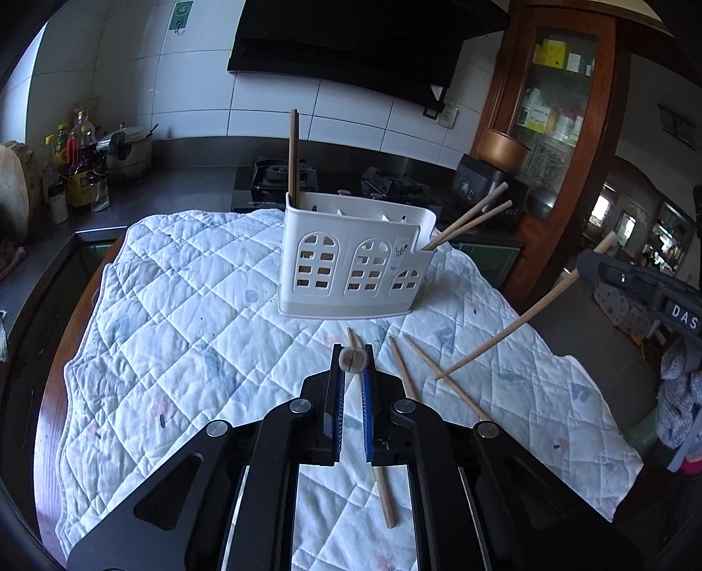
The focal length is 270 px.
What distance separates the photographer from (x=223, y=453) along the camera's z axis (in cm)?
5.2

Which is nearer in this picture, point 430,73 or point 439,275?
point 439,275

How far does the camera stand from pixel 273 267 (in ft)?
1.346

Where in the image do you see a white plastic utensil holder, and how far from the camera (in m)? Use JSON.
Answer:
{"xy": [355, 259], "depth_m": 0.302}

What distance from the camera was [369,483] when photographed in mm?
190

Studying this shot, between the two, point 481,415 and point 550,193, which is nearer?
point 481,415

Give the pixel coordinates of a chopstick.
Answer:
(352,359)

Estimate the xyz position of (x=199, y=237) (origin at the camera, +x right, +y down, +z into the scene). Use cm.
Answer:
(-27.9, -8.3, 42.8)

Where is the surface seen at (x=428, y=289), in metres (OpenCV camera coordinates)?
(0.128, 0.010, 0.460)

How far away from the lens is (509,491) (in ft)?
0.127

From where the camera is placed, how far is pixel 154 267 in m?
0.337

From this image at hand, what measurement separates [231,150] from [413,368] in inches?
38.69

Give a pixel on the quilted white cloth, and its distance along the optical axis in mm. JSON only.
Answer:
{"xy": [184, 307], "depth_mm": 300}

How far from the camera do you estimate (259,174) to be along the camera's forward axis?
28.68 inches

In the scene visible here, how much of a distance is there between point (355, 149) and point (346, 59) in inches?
15.56

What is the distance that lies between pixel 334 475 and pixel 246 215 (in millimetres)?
514

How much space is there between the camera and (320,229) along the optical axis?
10.65 inches

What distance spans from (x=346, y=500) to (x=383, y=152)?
1.198m

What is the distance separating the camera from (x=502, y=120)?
3.359 feet

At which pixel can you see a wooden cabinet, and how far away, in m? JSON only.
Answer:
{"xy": [557, 131], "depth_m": 0.804}

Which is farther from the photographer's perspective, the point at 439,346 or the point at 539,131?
the point at 539,131
